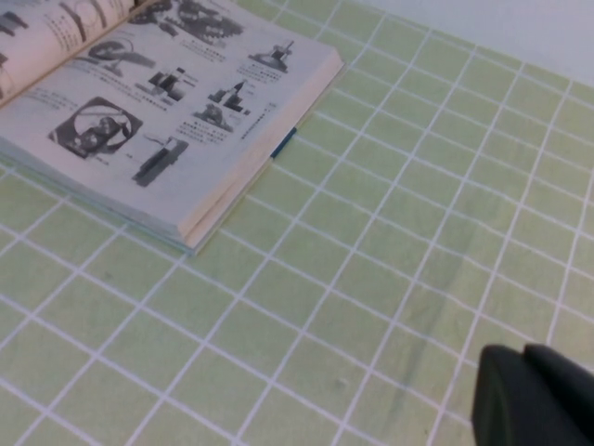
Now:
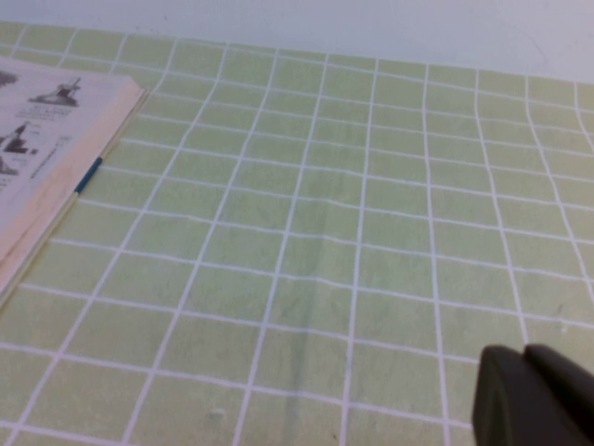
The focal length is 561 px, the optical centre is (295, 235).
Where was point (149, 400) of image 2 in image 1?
[296, 355]
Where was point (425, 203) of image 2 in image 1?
[568, 249]
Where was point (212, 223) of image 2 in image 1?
[372, 216]
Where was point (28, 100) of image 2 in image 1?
[248, 57]
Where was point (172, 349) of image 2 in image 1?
[319, 319]
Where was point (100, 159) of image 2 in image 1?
[295, 129]
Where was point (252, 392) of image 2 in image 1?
[371, 375]
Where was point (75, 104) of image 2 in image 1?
[285, 70]
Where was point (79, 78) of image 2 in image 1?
[292, 41]
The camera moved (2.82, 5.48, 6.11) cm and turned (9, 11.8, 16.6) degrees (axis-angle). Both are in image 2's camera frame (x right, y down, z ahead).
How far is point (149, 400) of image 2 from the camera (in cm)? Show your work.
In image 1: (296, 355)
Lens distortion: small
Without the rotation = (296, 355) rotated by (-9, -11.8, -16.6) degrees = (228, 464)
Parallax in x = 228 − 149 = 79 px
Pixels from centre = 228 − 295 = -67 px
Depth = (focal length × move right − pixels from centre × move ahead) ÷ parallax = (561 × 2.82 − (-67) × 6.11) ÷ 79 = (1582.02 − (-409.37)) ÷ 79 = 1991.39 ÷ 79 = 25.2 cm
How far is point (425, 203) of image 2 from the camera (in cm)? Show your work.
In image 1: (568, 249)
Lens distortion: small
Without the rotation = (568, 249) rotated by (-9, -11.8, -16.6) degrees = (444, 275)
Parallax in y = 275 − 203 = 72 px
Pixels from centre = 275 − 235 = 40 px
Depth = (focal length × move down − pixels from centre × move ahead) ÷ parallax = (561 × 5.48 − 40 × 6.11) ÷ 72 = (3074.28 − 244.4) ÷ 72 = 2829.88 ÷ 72 = 39.3 cm
